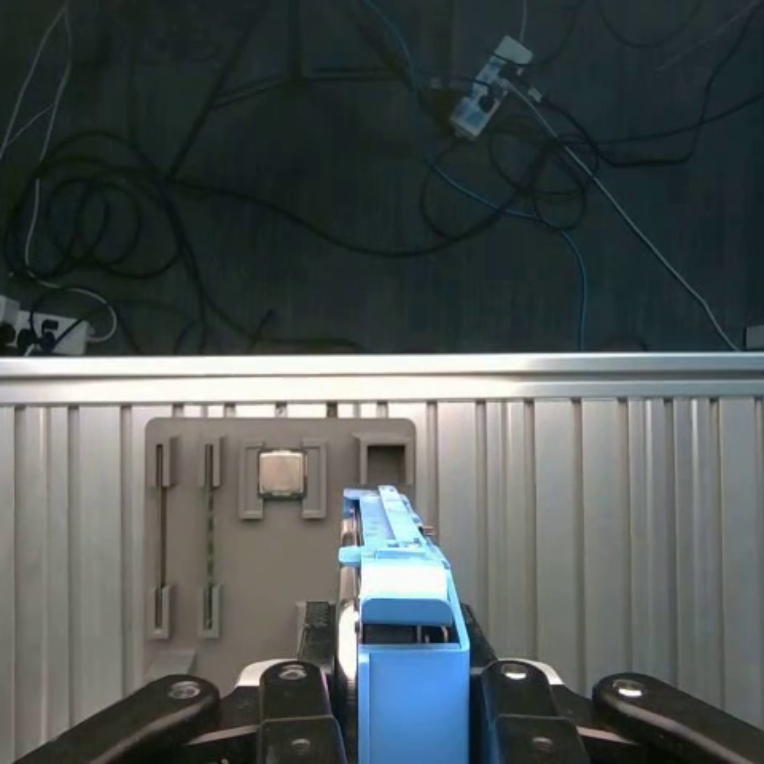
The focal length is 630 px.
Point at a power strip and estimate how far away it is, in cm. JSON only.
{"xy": [473, 112], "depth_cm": 135.3}
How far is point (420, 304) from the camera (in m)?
1.34
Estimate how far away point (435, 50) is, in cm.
134.8
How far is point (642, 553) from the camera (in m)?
0.51
